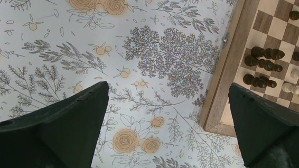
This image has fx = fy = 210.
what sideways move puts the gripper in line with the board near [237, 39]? 10.5 cm right.
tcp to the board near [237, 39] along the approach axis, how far 14.7 cm.
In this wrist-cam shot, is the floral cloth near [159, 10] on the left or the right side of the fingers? Left.
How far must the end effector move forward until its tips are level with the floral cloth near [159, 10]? 17.0 cm.
